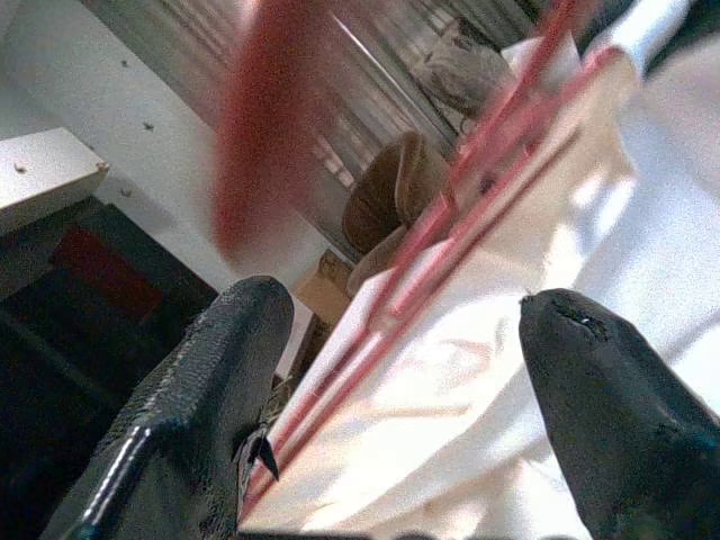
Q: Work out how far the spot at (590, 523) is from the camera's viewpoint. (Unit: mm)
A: 74
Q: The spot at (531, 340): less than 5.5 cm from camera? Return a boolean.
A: False
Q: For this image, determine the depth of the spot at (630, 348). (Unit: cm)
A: 7.1
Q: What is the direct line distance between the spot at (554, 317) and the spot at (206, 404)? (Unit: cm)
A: 6.3
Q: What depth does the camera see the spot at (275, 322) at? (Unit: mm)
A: 90
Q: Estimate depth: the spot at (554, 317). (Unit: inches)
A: 3.4
